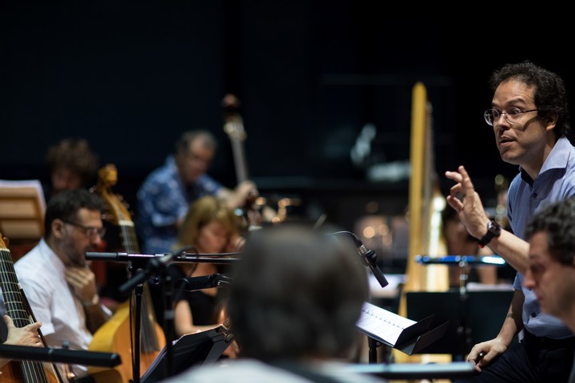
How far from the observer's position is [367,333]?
18.3 feet

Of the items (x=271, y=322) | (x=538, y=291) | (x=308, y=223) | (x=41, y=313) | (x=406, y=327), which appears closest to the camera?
(x=271, y=322)

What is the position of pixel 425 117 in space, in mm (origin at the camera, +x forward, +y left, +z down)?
(11164, -974, -523)

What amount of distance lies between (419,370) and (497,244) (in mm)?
1576

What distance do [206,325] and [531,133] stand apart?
3814mm

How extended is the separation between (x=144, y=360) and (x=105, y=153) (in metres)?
8.04

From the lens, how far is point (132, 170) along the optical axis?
51.9 feet

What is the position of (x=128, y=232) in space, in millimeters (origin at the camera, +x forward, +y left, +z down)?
(8617, 866, 225)

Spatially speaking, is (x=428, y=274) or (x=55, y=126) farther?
(x=55, y=126)

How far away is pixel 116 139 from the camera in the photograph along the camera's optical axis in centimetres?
1623

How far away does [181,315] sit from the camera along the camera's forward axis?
29.6 ft

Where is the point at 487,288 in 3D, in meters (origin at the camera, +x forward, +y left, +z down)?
(9.41, -1.19, 0.58)

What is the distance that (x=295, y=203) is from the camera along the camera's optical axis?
42.0 ft

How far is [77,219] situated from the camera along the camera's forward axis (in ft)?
25.4

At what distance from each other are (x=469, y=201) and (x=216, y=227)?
4.24m

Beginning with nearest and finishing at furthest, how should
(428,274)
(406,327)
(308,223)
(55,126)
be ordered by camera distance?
(406,327) → (428,274) → (308,223) → (55,126)

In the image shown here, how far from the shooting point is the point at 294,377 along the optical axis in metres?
2.89

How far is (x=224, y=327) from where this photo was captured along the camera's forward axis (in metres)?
5.91

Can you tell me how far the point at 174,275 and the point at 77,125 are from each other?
756 centimetres

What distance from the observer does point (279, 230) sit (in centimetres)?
324

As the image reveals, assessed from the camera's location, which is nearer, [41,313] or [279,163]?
[41,313]

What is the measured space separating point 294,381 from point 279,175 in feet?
45.6

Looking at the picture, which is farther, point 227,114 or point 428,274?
point 227,114
